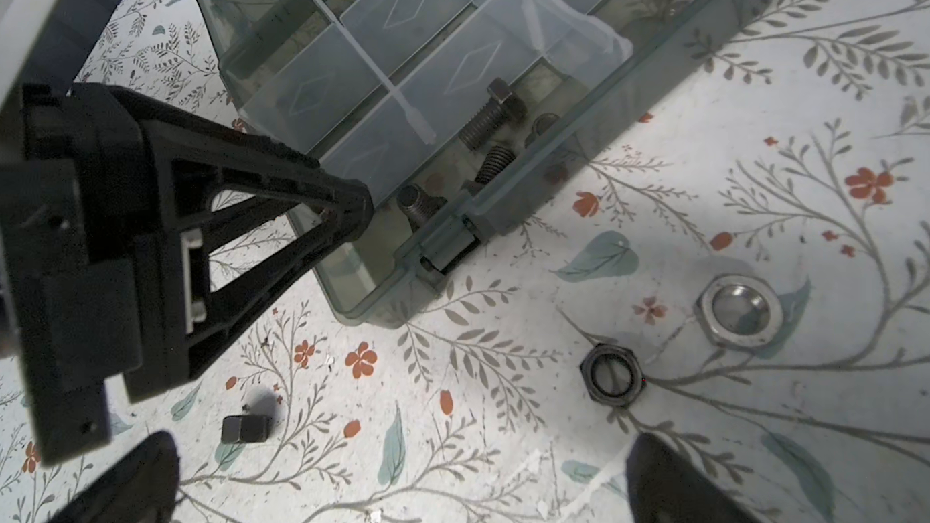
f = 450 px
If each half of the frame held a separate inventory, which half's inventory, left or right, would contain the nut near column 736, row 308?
right
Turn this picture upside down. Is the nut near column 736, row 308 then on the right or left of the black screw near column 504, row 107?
left
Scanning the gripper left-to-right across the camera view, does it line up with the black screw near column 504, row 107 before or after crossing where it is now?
after
